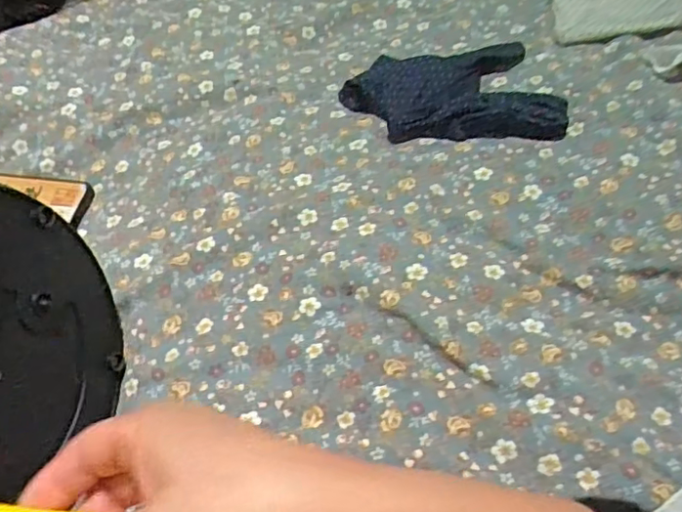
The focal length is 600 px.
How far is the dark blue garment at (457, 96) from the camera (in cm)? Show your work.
Edges: (341, 103), (565, 99)
Physical size ≈ 16.8 cm
Size in pixels = √((565 - 341)² + (103 - 99)²) = 224 px
Depth = focal length × physical size / size in pixels = 600 × 16.8 / 224 = 45.0 cm
